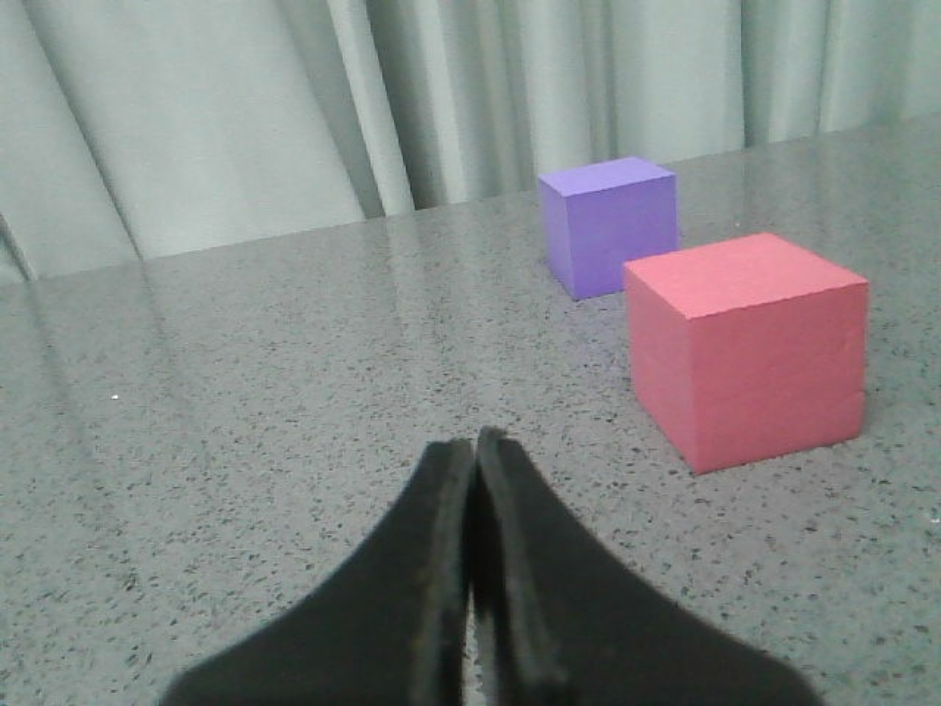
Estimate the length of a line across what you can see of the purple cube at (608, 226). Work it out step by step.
Real size ~ 7.7 cm
Edge pixels: (546, 239), (676, 214)
Size in pixels = sqrt((676 - 546)**2 + (239 - 214)**2) = 132 px
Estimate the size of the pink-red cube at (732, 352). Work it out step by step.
Real size ~ 8.5 cm
Edge pixels: (631, 374), (867, 324)
Size in pixels = sqrt((867 - 631)**2 + (374 - 324)**2) = 241 px
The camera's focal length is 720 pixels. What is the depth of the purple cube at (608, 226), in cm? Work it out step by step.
Depth = focal length * real size / size in pixels = 720 * 7.7 / 132 = 42.0 cm
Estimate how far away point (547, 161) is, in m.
0.65
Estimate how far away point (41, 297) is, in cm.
57.1
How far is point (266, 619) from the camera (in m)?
0.21
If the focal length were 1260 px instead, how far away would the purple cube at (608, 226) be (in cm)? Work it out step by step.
Depth = focal length * real size / size in pixels = 1260 * 7.7 / 132 = 73.5 cm
